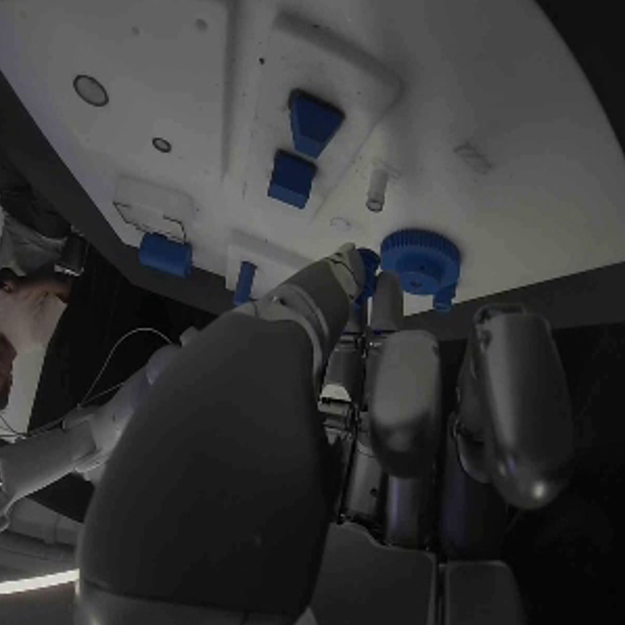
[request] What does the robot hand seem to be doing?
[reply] Placing or handling a small gear
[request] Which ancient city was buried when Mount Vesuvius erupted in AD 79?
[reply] Pompeii was buried by the eruption of Mount Vesuvius.
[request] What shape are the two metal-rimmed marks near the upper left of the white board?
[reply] They are round, like small circles.
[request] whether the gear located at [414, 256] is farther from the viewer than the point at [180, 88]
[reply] Yes.
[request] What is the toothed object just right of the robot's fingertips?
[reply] It is a blue gear with a small handle or knob on it.
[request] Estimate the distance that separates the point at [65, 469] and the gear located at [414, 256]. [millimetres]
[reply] 667 mm.
